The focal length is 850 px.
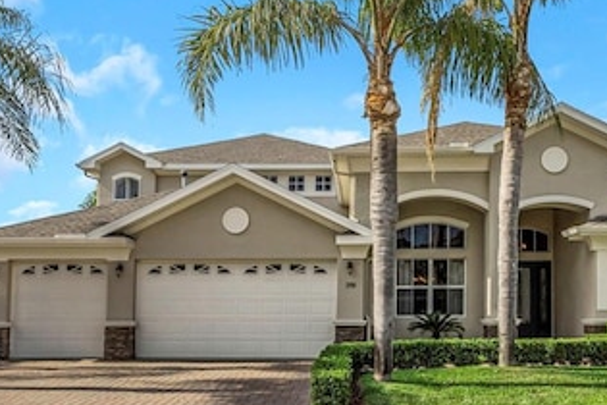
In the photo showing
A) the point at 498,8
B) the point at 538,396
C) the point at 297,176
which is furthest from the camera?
the point at 297,176

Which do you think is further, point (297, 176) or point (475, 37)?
point (297, 176)

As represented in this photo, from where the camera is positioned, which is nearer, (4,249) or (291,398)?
(291,398)

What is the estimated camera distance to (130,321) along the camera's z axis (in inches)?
751

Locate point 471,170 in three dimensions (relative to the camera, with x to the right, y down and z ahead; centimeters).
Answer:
(414, -80, 2115)

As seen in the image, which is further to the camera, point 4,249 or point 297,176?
point 297,176

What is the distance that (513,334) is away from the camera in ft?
50.4

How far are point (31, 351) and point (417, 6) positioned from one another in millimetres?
12097

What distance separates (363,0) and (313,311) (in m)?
8.26

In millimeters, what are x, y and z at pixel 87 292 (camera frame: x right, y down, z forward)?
(-4966, 2056, 19432)

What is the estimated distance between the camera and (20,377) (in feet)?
52.0

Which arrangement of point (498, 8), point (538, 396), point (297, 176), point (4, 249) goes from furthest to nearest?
point (297, 176) → point (4, 249) → point (498, 8) → point (538, 396)

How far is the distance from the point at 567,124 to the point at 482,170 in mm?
2309

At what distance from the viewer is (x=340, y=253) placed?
19.0 metres

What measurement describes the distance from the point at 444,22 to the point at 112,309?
407 inches

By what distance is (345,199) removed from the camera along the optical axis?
23326 millimetres

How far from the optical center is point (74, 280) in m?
19.4

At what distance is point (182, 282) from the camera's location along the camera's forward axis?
19344 mm

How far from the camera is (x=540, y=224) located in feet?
76.3

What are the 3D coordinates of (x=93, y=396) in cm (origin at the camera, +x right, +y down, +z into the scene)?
(-330, 304, 1337)

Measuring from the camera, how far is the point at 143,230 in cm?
1938

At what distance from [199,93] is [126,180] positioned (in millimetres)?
17567

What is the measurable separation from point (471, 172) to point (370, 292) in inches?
162
